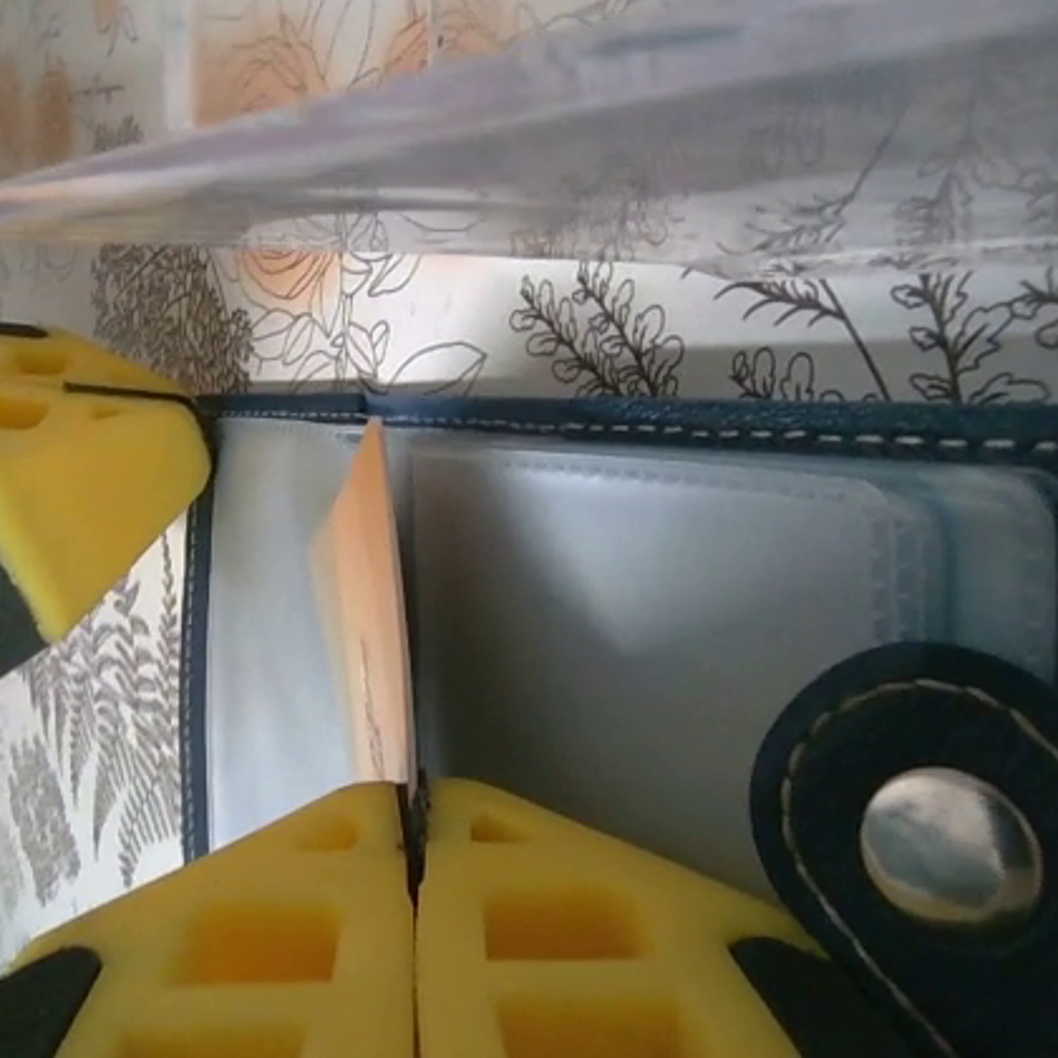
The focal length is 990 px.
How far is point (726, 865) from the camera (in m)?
0.09
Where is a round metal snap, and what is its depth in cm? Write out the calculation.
Location: (950, 850)
Edges: (862, 848), (1039, 848)
Apparent size = 1039 − 862 = 177 px
Actual size ≈ 1.1 cm
Distance from the camera = focal length × actual size ÷ apparent size = 990 × 1.1 ÷ 177 = 6.2 cm
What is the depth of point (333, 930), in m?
0.07
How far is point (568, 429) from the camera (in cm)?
10.6
